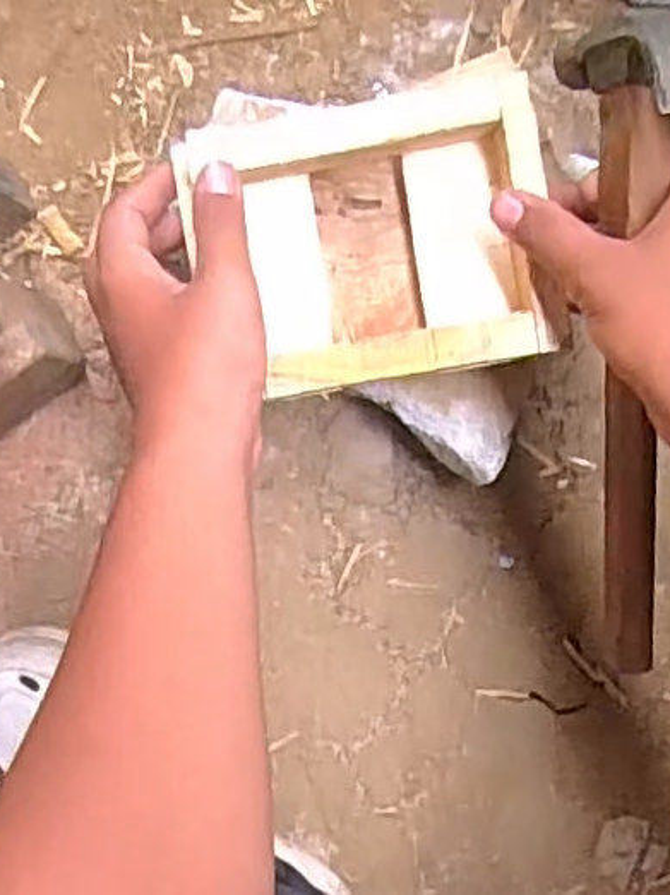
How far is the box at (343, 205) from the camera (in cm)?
45.7
